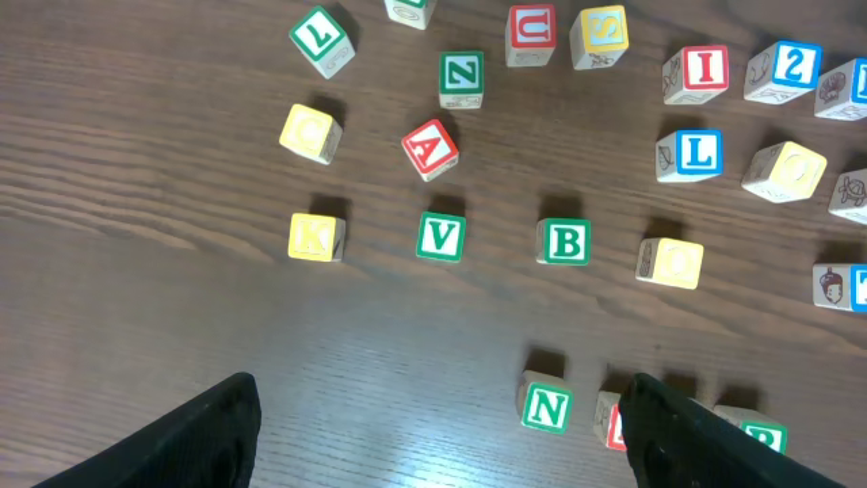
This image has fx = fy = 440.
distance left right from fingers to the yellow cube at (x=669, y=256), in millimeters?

Right 154 millimeters.

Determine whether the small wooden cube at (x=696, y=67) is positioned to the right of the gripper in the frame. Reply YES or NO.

YES.

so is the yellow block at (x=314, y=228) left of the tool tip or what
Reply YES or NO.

YES.

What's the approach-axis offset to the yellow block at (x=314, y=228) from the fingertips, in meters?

About 0.200 meters.

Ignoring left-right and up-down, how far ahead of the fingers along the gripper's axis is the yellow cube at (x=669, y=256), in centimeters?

About 18.5 centimeters.

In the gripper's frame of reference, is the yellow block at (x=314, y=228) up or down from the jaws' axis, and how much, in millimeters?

Down 49 millimeters.

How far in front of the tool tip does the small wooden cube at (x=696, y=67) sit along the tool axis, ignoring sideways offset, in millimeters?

About 243 millimeters.

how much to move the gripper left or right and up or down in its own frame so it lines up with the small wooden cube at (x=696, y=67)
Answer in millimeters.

Right 174 millimeters, up 50 millimeters.

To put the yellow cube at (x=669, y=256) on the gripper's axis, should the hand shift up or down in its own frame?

Down.

